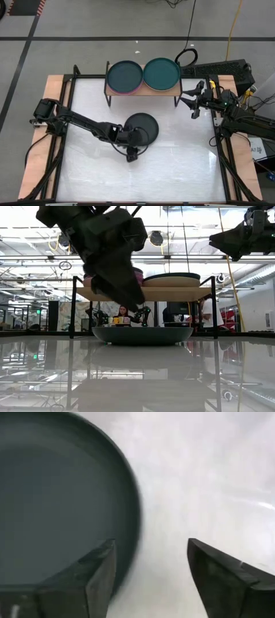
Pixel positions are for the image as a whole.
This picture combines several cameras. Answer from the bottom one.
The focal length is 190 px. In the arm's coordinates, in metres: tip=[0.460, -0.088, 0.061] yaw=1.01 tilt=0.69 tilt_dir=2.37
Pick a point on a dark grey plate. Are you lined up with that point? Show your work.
Dark grey plate: pixel (30, 498)
Going straight down, the gripper lands at: (137, 557)
Error right in the image ≈ -0.091 m
Error up in the image ≈ 0.047 m
Image right, in the arm's axes = (cos(yaw), sin(yaw)) = (cos(1.01), sin(1.01)) = (0.532, 0.847)
Image up, in the arm's axes = (-sin(yaw), cos(yaw)) = (-0.847, 0.532)
Move = error right × image right + error up × image up = -0.091 × (0.532, 0.847) + 0.047 × (-0.847, 0.532) = (-0.088, -0.052) m
New position = tip + move = (0.460, -0.088) + (-0.088, -0.052) = (0.372, -0.140) m
Length of the move = √((-0.088)² + (-0.052)²) = 0.102 m
Lined up (within 0.02 m)? 0.102 ≥ 0.02, so no
